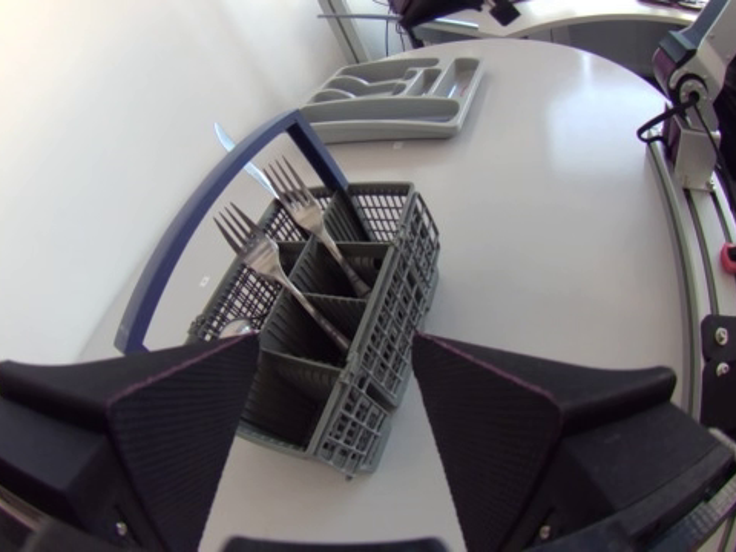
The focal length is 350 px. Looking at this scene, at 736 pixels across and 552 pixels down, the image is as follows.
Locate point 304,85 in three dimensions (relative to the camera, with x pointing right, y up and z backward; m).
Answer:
(-0.202, 0.635, -1.020)

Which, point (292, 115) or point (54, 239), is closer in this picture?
point (292, 115)

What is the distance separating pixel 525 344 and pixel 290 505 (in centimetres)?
25.1

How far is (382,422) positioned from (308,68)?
3.752 feet

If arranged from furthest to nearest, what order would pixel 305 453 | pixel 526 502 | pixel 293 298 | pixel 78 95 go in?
pixel 78 95, pixel 293 298, pixel 305 453, pixel 526 502

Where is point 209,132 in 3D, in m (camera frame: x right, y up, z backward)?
(-0.393, 0.357, -0.751)

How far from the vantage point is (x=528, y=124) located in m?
0.45

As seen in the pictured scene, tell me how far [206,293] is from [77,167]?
40.1cm

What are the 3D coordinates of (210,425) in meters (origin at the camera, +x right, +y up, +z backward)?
(-0.036, -0.036, -0.070)

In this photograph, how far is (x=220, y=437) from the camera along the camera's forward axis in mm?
75

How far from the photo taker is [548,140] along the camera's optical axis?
1.373ft

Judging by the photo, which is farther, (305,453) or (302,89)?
(302,89)

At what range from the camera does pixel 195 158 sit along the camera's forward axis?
2.395ft

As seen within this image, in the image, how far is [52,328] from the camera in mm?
468

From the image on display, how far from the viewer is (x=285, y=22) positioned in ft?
2.92

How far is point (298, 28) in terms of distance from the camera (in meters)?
0.94

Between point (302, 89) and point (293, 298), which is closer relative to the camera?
point (293, 298)

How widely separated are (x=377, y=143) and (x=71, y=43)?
679 mm

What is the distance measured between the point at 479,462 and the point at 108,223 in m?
0.76

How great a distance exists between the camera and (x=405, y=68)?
2.192 ft

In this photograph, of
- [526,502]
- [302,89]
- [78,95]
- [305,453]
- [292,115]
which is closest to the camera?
[526,502]

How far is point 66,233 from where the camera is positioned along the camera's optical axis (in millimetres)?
484

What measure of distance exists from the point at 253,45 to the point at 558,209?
92.8 centimetres
